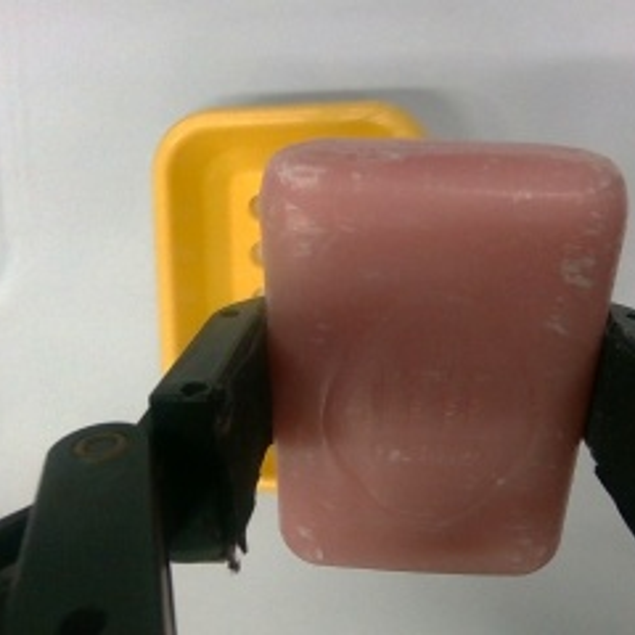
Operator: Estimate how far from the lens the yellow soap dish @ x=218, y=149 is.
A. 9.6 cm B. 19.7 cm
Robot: B.
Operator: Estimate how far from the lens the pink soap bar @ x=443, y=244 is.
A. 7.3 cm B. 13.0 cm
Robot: A.
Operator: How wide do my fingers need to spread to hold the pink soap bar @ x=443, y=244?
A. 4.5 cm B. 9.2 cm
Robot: A.
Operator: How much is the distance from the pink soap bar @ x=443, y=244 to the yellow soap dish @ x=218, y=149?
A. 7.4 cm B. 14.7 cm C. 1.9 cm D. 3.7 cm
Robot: B.
